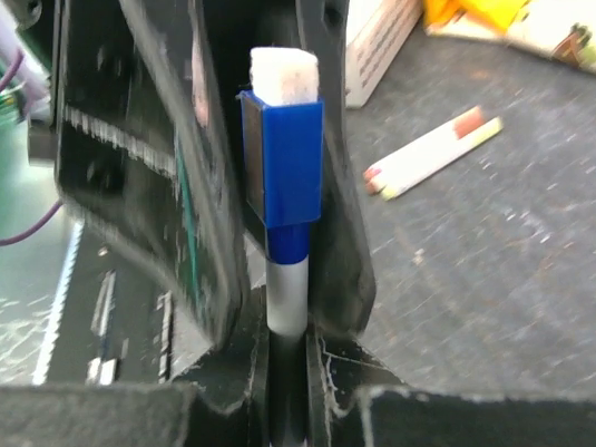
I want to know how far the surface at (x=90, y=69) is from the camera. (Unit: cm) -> About 12.5 cm.
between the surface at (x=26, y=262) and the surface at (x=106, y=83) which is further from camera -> The surface at (x=26, y=262).
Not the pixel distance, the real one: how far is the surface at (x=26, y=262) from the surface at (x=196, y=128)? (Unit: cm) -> About 51.8 cm.
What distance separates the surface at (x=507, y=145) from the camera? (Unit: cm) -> About 42.2 cm.
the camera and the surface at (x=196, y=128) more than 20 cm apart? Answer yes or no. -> No.
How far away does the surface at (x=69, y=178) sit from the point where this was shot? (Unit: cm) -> About 13.0 cm.
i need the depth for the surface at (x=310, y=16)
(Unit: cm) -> About 12.3 cm.
